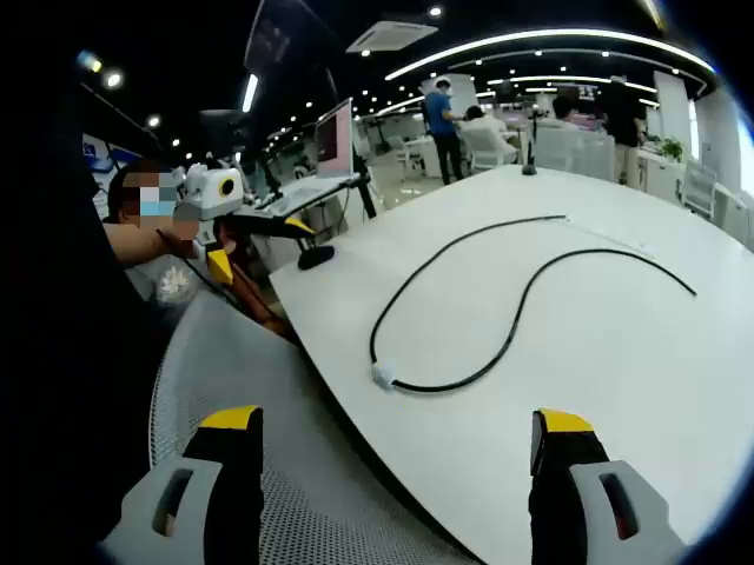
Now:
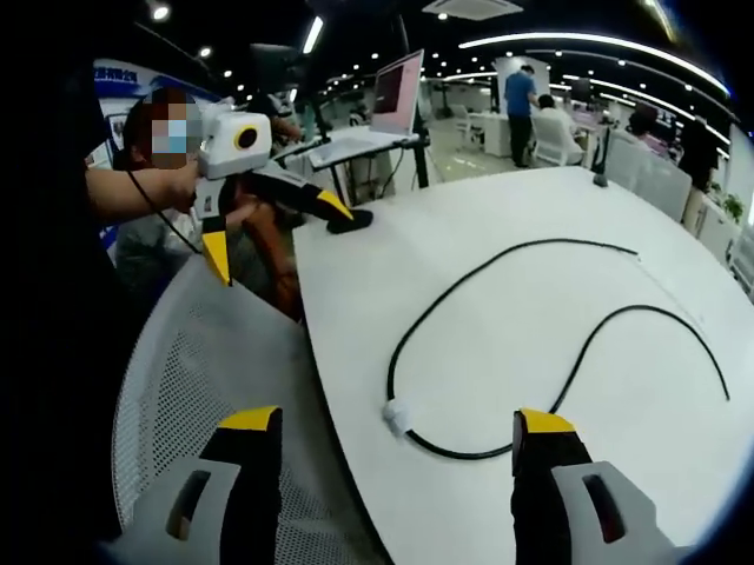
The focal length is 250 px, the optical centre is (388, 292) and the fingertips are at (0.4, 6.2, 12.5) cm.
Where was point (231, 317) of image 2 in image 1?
[238, 335]
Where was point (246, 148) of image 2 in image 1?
[227, 195]
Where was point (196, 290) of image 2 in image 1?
[207, 314]
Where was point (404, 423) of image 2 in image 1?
[389, 376]
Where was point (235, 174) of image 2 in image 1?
[220, 216]
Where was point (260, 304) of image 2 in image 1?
[258, 326]
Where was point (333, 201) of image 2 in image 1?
[299, 225]
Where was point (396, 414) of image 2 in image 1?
[382, 371]
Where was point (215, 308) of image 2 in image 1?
[224, 329]
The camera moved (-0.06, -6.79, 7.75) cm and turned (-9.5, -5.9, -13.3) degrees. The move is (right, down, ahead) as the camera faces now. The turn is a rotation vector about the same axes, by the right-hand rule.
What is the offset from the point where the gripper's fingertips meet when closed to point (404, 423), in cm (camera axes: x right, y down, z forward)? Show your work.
In image 1: (389, 376)
Lens distortion: too large to triangulate
Depth: about 20.7 cm
Right of the camera: about 1.5 cm
Down from the camera: about 12.1 cm
From the fingertips = (right, down, depth) - fingertips = (1.5, 12.1, 20.7) - (0.4, 6.2, 12.5) = (1.1, 5.9, 8.2) cm
Would the fingertips close on that exact spot? no
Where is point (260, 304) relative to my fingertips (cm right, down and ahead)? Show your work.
In image 1: (258, 326)
Lens distortion: small
With the camera's turn undone = (258, 326) rotated by (9.5, 5.9, 13.3) degrees = (290, 258)
Parallax in y = 258 - 304 = -46 px
Pixels from centre = 258 - 292 = -34 px
Depth = (focal length * move down - pixels from centre * move ahead) / parallax = (250 * (-6.79) - (-34) * 7.75) / (-46) = (-1697.5 - (-263.5)) / (-46) = -1434 / (-46) = 31.2 cm
Right of the camera: about -17.5 cm
Down from the camera: about 1.7 cm
From the fingertips = (right, down, depth) - fingertips = (-17.5, 1.7, 31.2) - (0.4, 6.2, 12.5) = (-17.9, -4.5, 18.7) cm
Would the fingertips close on that exact spot? no
